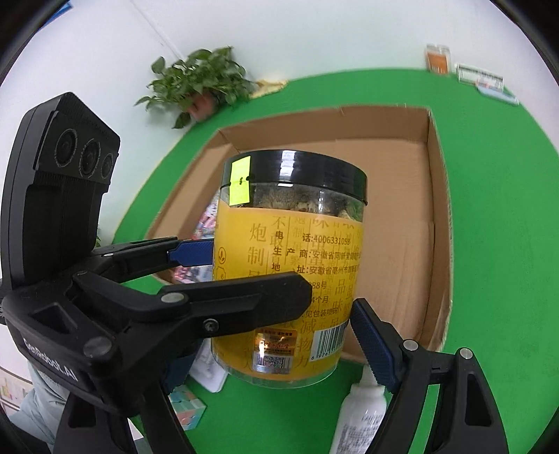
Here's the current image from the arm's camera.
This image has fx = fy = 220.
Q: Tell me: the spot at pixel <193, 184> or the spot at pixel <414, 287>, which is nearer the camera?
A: The spot at pixel <414, 287>
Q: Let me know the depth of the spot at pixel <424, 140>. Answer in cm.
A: About 27.6 centimetres
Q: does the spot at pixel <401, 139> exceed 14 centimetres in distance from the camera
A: Yes
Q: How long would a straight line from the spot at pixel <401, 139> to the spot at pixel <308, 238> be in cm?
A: About 34.1 centimetres
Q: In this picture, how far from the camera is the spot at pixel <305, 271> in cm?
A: About 8.8 centimetres
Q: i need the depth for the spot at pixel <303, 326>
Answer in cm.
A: About 8.7 centimetres
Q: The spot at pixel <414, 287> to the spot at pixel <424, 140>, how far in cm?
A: About 25.5 centimetres
